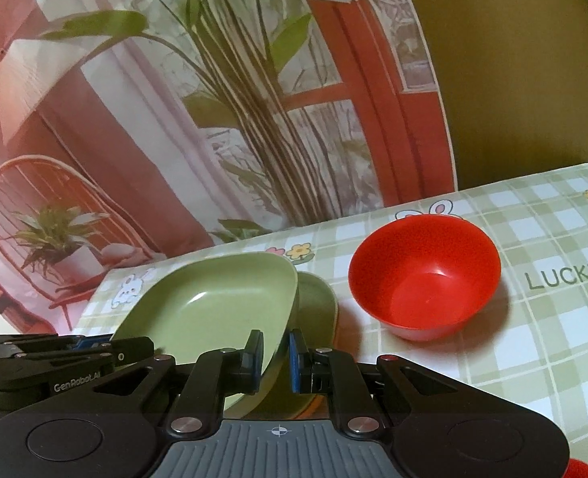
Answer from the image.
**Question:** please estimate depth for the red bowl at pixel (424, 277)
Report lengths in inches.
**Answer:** 9.7 inches

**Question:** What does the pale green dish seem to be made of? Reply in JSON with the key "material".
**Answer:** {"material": "plastic"}

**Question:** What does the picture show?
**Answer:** A black robotic gripper holds a pale green dish over a checked tablecloth, with a red bowl beside it and a patterned backdrop of plants behind.

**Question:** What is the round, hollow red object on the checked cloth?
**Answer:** A bowl

